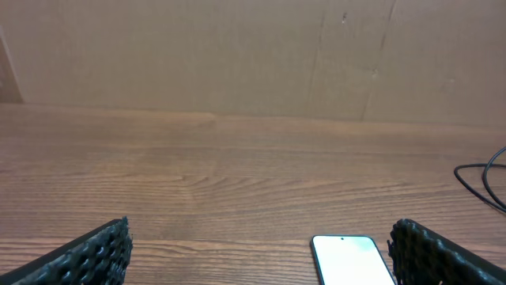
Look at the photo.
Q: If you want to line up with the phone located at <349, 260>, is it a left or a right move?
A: Confirmed: right.
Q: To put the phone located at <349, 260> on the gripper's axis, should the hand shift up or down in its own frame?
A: Go down.
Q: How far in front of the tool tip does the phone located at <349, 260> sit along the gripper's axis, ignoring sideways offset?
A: Approximately 5.0 in.
